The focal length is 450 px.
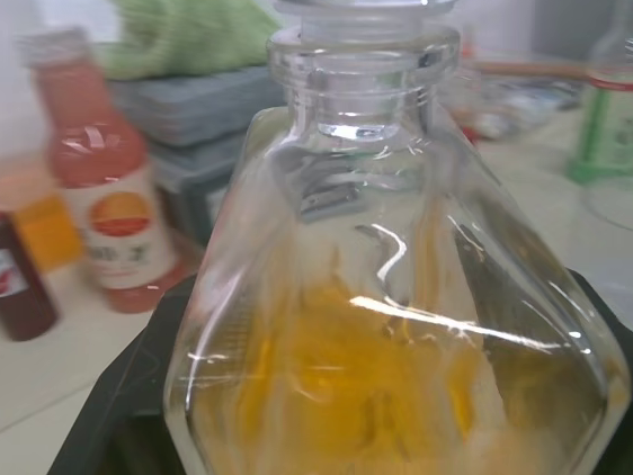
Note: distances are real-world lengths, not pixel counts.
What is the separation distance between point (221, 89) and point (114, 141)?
0.317 ft

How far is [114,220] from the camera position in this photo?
29.2cm

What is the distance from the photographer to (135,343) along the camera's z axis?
0.208 feet

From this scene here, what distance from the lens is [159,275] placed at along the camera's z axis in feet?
1.050

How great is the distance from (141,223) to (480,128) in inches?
16.12

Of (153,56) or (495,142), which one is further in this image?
(495,142)

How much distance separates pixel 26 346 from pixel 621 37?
53.4 cm

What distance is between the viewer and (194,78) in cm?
35.0

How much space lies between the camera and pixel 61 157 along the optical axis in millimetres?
277

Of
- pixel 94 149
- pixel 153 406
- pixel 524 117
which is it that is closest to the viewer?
pixel 153 406

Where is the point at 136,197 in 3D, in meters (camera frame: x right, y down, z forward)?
(-0.119, -0.026, 0.293)

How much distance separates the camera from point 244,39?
35.1 centimetres

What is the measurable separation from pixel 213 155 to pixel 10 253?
0.151 meters

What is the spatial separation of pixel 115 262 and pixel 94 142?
0.084 meters

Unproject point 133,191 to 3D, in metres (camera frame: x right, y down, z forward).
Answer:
(-0.120, -0.030, 0.291)

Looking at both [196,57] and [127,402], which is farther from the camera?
[196,57]

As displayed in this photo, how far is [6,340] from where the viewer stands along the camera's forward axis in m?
0.326

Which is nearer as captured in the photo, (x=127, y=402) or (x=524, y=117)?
(x=127, y=402)

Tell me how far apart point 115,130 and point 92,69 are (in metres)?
0.038

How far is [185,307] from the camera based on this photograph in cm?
7.0

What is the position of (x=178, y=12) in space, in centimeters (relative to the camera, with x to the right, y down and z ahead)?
(-9.8, -16.0, 31.1)

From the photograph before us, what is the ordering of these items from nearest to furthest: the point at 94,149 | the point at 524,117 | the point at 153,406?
1. the point at 153,406
2. the point at 94,149
3. the point at 524,117

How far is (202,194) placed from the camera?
310 millimetres
